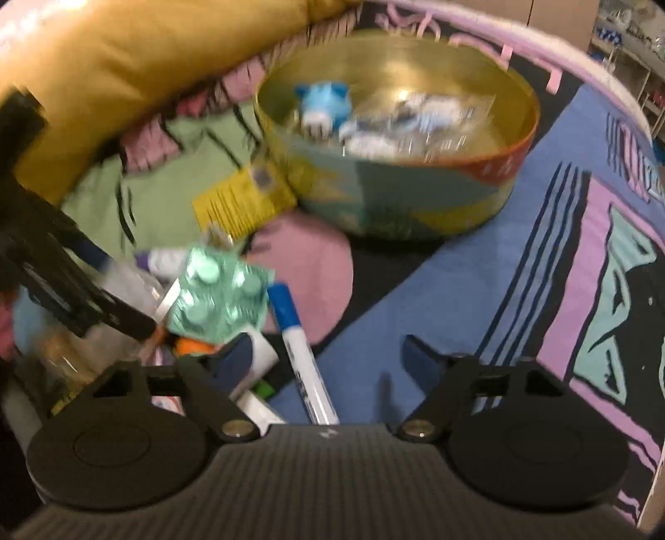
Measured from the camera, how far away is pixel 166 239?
27.7 centimetres

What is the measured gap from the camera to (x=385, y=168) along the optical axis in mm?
192

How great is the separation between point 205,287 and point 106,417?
16.8 cm

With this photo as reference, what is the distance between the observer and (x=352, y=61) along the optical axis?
1.113 feet

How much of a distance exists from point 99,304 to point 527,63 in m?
0.690

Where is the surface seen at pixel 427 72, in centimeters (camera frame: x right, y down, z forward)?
(12.3, -25.9, 33.1)

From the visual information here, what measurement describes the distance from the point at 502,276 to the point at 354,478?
228mm

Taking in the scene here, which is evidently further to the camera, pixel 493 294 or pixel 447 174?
pixel 493 294

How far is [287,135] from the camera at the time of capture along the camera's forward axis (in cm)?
21.5

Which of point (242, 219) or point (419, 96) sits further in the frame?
point (419, 96)

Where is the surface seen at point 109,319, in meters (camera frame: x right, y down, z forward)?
(-0.135, 0.029, 0.153)

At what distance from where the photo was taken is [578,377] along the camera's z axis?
17.5 centimetres

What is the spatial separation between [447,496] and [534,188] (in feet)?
1.052

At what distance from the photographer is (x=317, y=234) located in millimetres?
260

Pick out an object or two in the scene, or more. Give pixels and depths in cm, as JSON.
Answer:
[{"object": "round decorated tin", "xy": [395, 187], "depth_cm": 20.4}, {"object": "marker", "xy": [299, 345], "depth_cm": 20.3}, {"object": "blue toy", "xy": [320, 104], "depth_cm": 30.9}, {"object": "blister pack", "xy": [220, 295], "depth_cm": 21.7}, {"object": "yellow cushion", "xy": [125, 62], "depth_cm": 27.0}]

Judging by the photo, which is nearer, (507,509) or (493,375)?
(507,509)

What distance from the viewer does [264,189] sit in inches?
11.21

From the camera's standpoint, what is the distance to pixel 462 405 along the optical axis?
0.065 metres
